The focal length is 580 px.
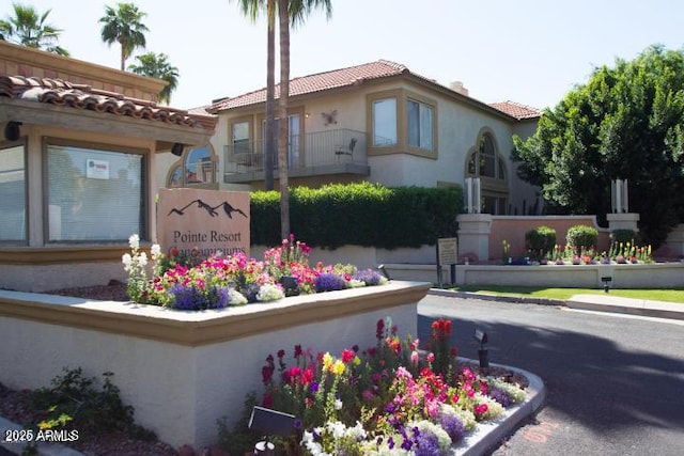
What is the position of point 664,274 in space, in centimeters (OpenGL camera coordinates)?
(911, -133, -1630)

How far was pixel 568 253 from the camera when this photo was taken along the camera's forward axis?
17.8 m

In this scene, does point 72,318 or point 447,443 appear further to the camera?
point 72,318

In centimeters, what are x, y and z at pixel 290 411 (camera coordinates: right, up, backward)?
(-38, -136, -426)

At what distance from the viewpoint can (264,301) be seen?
536 centimetres

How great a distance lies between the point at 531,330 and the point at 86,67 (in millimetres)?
8467

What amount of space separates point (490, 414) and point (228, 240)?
151 inches

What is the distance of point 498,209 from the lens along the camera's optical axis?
27.6 meters

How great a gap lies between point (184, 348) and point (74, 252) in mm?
3671

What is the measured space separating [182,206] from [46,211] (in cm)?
183

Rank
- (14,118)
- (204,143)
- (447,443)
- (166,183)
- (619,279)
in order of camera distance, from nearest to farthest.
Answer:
(447,443)
(14,118)
(204,143)
(619,279)
(166,183)

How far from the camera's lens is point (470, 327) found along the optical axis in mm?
10203

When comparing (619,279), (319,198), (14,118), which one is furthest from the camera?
(319,198)

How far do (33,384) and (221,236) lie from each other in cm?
261

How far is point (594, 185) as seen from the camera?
20906 mm

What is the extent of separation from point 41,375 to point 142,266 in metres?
1.39

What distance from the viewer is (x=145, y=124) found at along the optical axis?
295 inches

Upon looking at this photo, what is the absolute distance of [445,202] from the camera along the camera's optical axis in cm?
1817

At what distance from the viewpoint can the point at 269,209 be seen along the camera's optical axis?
65.0ft

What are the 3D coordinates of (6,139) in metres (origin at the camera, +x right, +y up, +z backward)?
(-3.96, 1.05, -6.81)

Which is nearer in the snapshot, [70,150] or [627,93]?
[70,150]

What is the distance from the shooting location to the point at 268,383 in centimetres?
453

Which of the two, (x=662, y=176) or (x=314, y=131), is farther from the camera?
(x=314, y=131)
